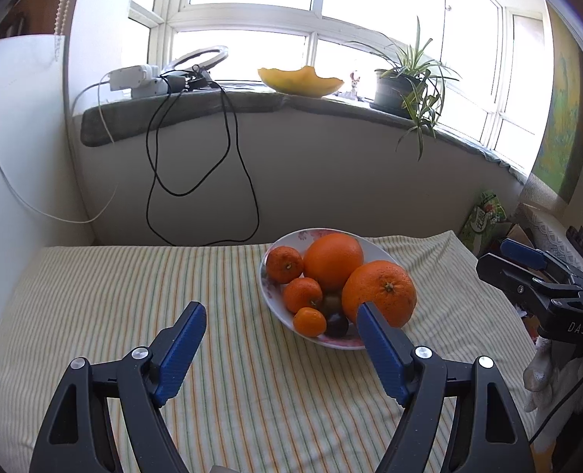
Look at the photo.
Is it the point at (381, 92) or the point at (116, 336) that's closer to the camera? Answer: point at (116, 336)
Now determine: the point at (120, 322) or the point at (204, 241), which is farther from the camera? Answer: point at (204, 241)
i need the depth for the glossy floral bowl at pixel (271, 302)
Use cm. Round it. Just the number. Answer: 22
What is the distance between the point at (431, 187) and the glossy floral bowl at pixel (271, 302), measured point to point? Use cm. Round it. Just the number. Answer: 59
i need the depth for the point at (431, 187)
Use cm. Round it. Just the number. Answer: 59
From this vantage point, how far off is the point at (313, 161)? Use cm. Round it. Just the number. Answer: 48
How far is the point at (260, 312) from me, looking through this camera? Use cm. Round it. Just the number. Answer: 25
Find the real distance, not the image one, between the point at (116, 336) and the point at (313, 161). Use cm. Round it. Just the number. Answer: 46
